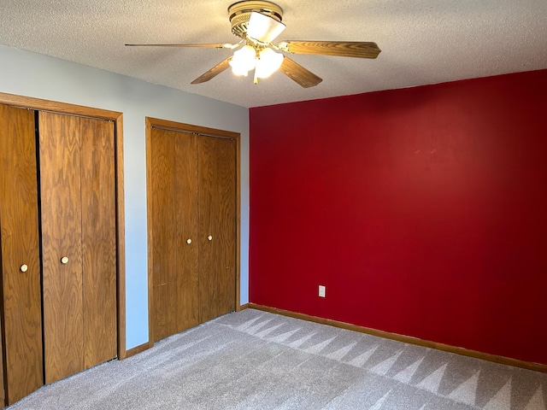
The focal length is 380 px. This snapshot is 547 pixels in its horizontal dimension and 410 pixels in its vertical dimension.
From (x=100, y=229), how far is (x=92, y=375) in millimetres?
1086

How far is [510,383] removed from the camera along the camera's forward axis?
275 centimetres

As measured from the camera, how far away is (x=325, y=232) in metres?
3.90

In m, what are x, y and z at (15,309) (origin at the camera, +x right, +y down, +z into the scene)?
(-1.67, 0.68, 2.47)

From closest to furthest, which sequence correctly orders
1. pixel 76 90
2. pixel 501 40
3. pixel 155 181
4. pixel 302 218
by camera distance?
1. pixel 501 40
2. pixel 76 90
3. pixel 155 181
4. pixel 302 218

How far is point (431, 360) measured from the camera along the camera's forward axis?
309 centimetres

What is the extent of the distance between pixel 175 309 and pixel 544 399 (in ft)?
9.67

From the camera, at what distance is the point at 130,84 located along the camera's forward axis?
122 inches

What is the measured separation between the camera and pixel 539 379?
2.81 m

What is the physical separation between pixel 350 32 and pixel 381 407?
230cm

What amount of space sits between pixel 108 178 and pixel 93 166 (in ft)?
0.50

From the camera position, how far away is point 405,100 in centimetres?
341

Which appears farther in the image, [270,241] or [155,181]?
[270,241]

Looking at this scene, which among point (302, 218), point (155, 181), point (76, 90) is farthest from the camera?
point (302, 218)

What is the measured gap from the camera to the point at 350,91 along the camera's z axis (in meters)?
3.55

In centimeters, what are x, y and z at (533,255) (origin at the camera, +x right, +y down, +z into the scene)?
(200, 39, 294)

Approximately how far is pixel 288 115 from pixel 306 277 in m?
1.73

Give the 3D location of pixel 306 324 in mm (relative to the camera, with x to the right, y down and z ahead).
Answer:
(340, 1233, 3939)

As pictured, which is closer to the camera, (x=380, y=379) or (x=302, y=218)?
(x=380, y=379)

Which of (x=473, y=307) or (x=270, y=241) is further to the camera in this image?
(x=270, y=241)

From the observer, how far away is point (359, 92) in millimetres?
3590

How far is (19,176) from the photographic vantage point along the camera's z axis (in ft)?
8.09

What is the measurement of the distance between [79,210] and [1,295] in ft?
2.37
